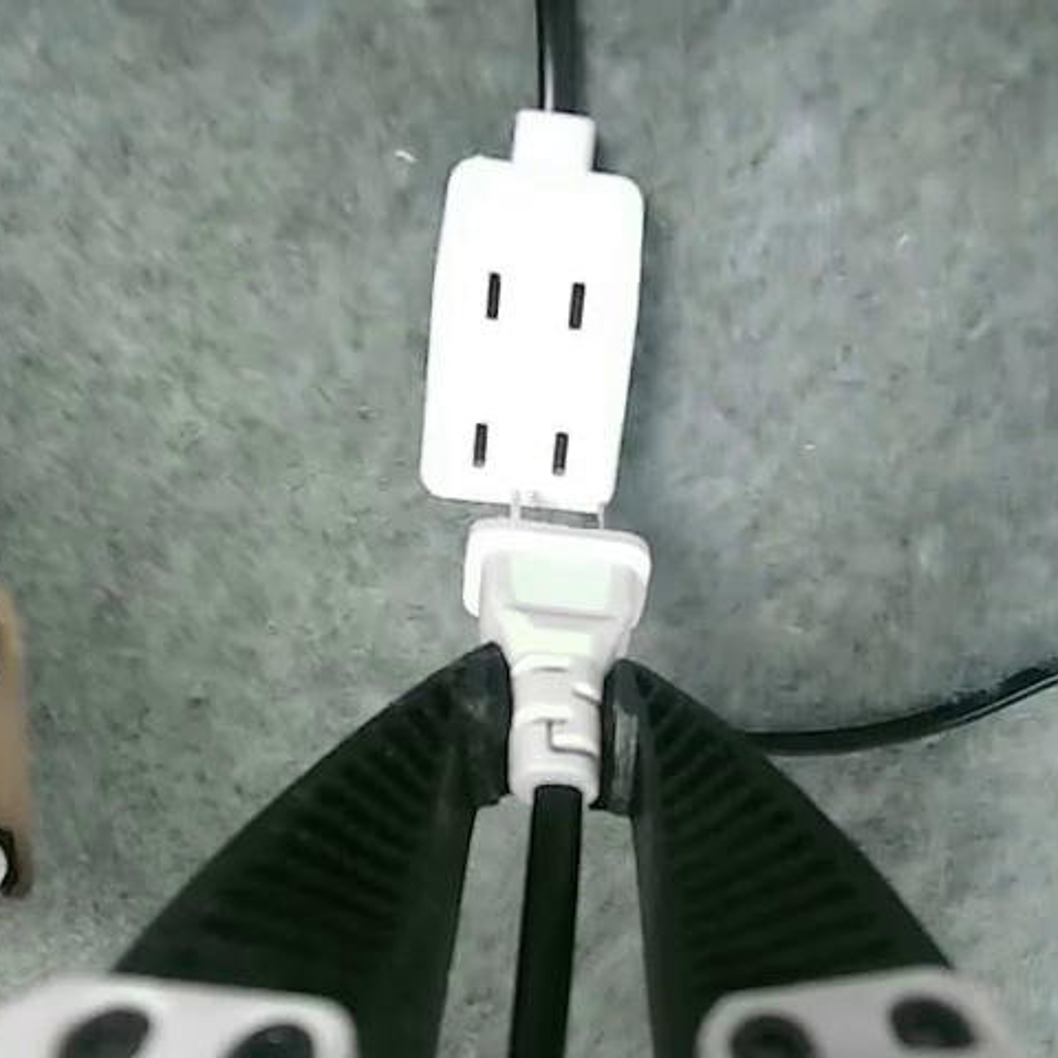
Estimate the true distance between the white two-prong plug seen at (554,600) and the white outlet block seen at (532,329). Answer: 1.5 inches
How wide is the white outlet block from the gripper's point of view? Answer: 1.1 inches
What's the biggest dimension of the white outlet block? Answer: 2.2 inches
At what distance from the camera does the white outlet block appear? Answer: 5.6 inches
